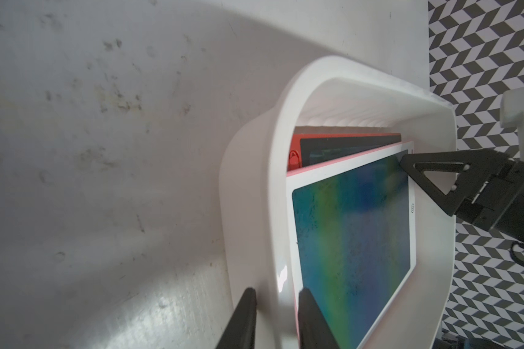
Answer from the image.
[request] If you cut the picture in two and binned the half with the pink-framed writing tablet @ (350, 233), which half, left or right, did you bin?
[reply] right
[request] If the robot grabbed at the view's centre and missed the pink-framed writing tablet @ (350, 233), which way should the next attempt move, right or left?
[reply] right
